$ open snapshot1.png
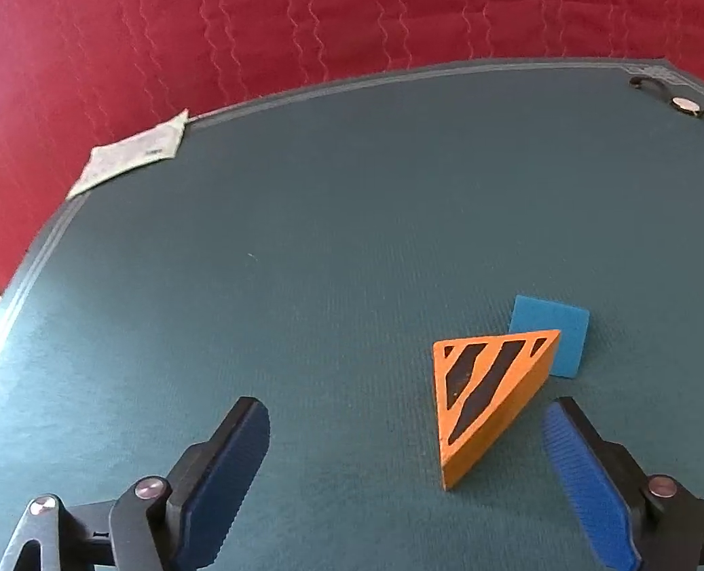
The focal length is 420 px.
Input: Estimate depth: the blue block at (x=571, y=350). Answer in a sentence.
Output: In this image, the depth of the blue block at (x=571, y=350) is roughly 140 millimeters.
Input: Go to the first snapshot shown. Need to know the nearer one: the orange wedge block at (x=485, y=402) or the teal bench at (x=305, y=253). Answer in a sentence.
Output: When the orange wedge block at (x=485, y=402) and the teal bench at (x=305, y=253) are compared by distance to the camera, the closer is the orange wedge block.
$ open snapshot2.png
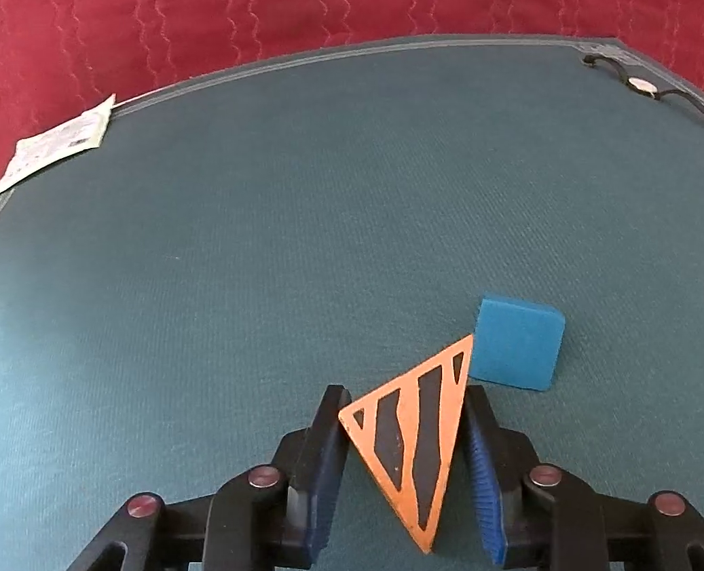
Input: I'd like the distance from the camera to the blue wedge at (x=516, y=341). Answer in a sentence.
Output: The depth of the blue wedge at (x=516, y=341) is 132 millimeters.
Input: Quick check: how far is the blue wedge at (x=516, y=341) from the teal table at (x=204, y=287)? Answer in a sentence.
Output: The distance of the blue wedge at (x=516, y=341) from the teal table at (x=204, y=287) is about 136 millimeters.
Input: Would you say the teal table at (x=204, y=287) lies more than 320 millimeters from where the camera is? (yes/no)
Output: No
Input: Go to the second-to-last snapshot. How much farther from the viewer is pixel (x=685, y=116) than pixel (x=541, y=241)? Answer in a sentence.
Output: The depth of pixel (x=685, y=116) minus the depth of pixel (x=541, y=241) comes out to 80 millimeters.
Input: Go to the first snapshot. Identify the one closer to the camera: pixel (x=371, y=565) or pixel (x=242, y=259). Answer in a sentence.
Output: The nearer to the camera, of pixel (x=371, y=565) and pixel (x=242, y=259), is pixel (x=371, y=565).
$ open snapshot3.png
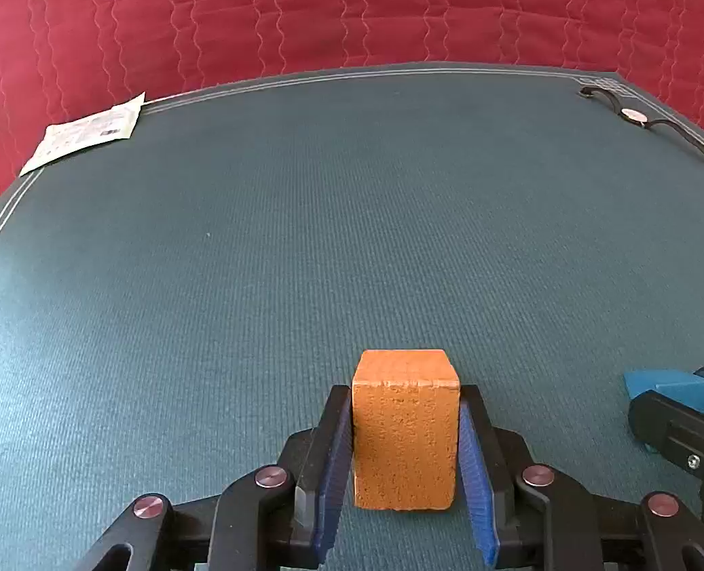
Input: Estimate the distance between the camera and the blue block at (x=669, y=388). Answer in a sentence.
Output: The blue block at (x=669, y=388) is at a depth of 120 millimeters.
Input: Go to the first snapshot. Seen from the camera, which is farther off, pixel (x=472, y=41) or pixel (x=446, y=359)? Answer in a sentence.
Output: Ranking pixel (x=472, y=41) and pixel (x=446, y=359) by depth, the farther comes out as pixel (x=472, y=41).
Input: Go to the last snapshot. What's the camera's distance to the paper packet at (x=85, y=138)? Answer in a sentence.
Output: From the lens, the paper packet at (x=85, y=138) is about 361 millimeters away.
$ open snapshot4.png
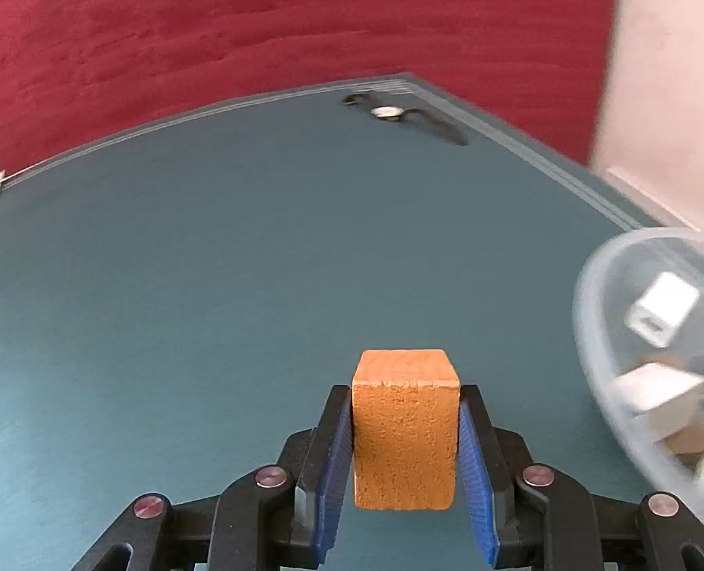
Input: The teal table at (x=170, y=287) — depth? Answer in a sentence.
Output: The picture puts the teal table at (x=170, y=287) at a depth of 261 millimeters.
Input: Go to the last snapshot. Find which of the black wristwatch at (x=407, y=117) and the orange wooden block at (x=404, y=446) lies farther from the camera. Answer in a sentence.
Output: From the camera's viewpoint, the farther of the black wristwatch at (x=407, y=117) and the orange wooden block at (x=404, y=446) is the black wristwatch.
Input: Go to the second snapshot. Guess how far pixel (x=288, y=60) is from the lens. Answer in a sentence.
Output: The depth of pixel (x=288, y=60) is 389 millimeters.
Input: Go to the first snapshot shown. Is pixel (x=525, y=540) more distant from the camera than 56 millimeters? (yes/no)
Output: Yes
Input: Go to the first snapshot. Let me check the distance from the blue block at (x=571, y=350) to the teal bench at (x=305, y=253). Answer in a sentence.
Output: From the blue block at (x=571, y=350) to the teal bench at (x=305, y=253) it is 144 millimeters.
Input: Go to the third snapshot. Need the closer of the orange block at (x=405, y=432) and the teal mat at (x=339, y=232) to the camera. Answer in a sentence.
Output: Looking at the orange block at (x=405, y=432) and the teal mat at (x=339, y=232), what sits nearer the lens is the orange block.
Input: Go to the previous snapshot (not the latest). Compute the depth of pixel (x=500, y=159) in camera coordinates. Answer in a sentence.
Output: In camera coordinates, pixel (x=500, y=159) has a depth of 275 millimeters.
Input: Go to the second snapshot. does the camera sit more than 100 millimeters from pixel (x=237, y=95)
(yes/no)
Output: Yes
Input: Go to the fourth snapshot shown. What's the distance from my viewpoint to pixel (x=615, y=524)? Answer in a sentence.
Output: The range from the camera to pixel (x=615, y=524) is 62 millimeters.
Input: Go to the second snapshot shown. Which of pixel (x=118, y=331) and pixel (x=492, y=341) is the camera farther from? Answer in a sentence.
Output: Seen from the camera, of pixel (x=118, y=331) and pixel (x=492, y=341) the further one is pixel (x=118, y=331).
